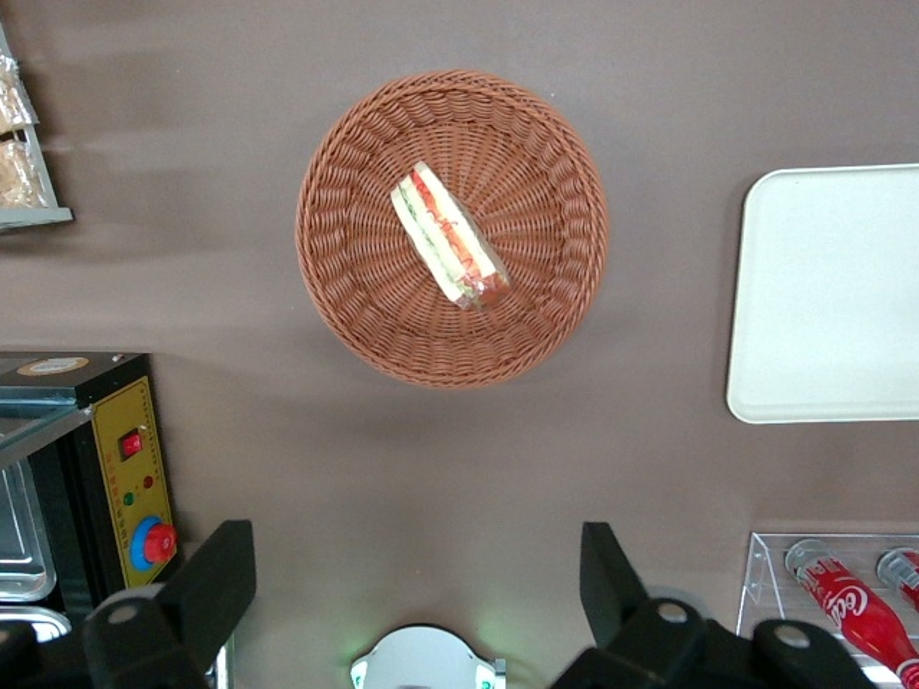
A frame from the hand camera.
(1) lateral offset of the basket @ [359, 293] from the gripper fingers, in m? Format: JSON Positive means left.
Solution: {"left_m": 0.093}
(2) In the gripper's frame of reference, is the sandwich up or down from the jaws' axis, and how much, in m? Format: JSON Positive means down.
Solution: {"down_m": -0.096}
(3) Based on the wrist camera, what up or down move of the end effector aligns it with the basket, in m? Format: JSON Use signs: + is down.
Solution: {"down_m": -0.043}
